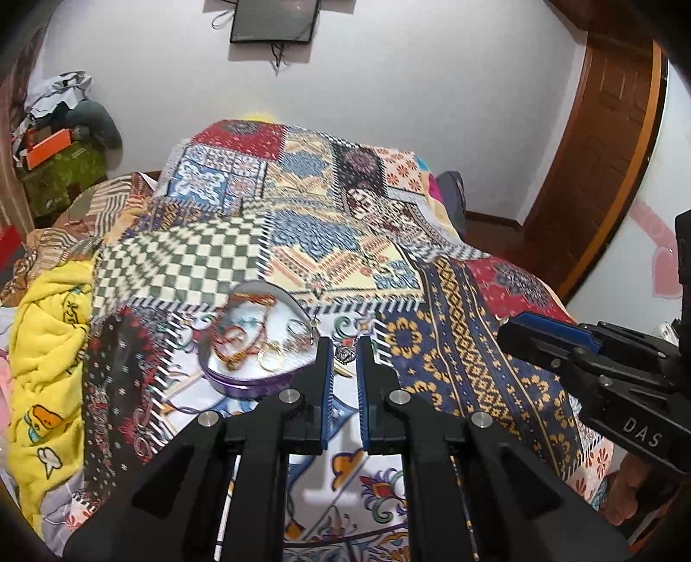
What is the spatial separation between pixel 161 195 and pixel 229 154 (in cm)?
19.7

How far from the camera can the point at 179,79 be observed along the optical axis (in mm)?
868

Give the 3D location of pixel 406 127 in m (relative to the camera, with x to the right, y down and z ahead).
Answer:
(0.347, -0.873, 1.327)

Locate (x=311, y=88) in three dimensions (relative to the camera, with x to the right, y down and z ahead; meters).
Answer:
(-0.179, -0.973, 1.097)

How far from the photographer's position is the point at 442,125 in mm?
1329

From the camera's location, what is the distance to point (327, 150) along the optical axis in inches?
26.29

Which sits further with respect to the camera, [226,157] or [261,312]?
[226,157]

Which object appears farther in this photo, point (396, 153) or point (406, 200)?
point (396, 153)

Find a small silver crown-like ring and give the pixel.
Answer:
[345, 354]

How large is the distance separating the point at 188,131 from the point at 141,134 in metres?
0.324

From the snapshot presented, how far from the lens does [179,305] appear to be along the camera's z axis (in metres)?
0.221

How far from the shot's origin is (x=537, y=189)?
5.418 feet

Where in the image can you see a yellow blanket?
[47, 346]

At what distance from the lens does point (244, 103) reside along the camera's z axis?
3.538ft

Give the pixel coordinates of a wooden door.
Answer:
(605, 151)

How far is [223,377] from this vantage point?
16.1 centimetres

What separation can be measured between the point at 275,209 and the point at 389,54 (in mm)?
1287

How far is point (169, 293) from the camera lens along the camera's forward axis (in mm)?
221

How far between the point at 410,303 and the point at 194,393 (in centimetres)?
22.3

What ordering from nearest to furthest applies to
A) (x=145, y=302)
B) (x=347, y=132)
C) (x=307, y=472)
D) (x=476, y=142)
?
(x=307, y=472) < (x=145, y=302) < (x=347, y=132) < (x=476, y=142)

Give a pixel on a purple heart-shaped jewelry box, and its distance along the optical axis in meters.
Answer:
[255, 341], 0.200 meters
